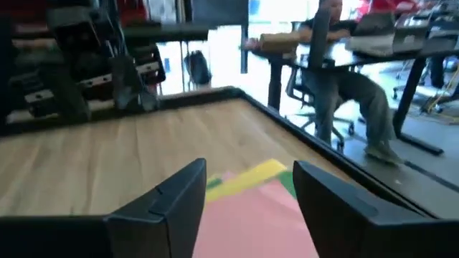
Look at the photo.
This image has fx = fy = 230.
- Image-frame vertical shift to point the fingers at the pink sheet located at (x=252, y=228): down
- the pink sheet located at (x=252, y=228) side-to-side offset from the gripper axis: 0.022 metres right
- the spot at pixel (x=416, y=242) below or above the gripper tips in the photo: below
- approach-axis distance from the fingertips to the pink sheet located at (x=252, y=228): 0.167 metres
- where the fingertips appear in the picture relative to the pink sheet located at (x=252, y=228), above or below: above
